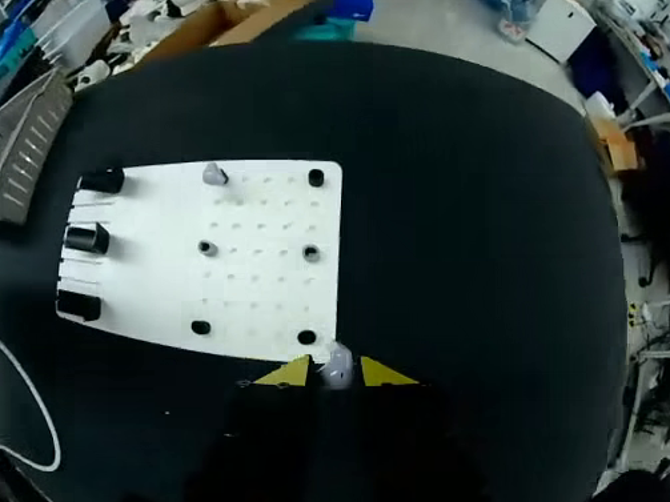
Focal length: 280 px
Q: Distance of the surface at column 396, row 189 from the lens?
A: 228 mm.
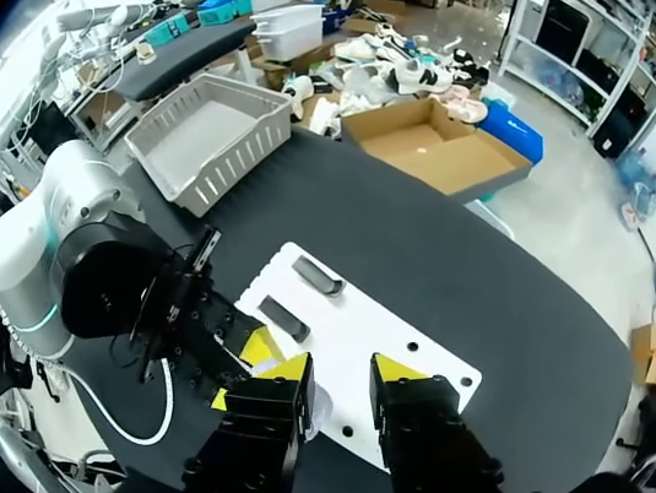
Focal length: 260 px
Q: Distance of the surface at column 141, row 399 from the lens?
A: 265 mm.
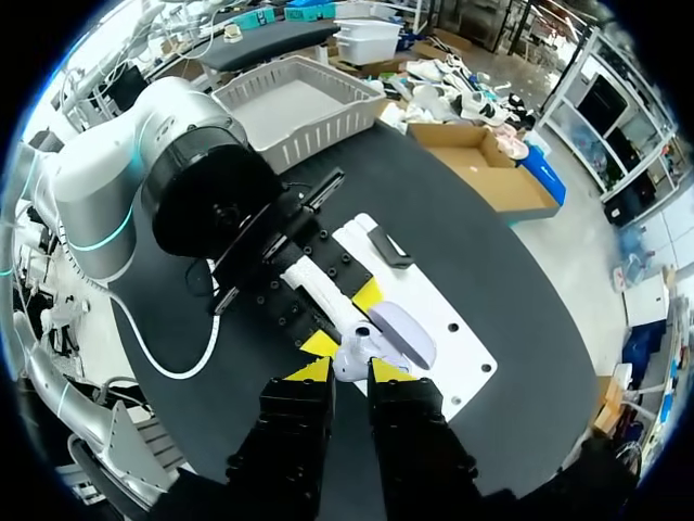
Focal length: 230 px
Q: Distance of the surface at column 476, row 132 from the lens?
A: 600 mm.
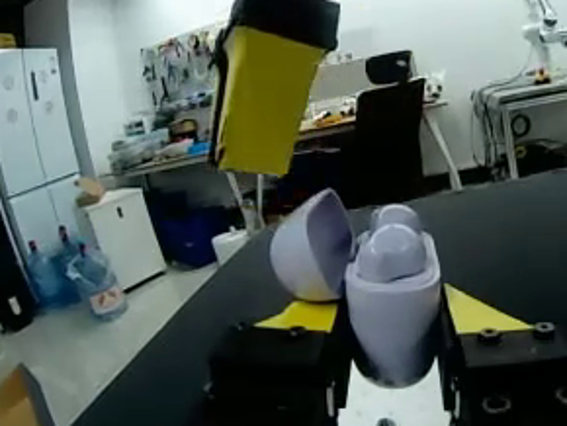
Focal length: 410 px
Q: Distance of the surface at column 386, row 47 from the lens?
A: 2750 mm.
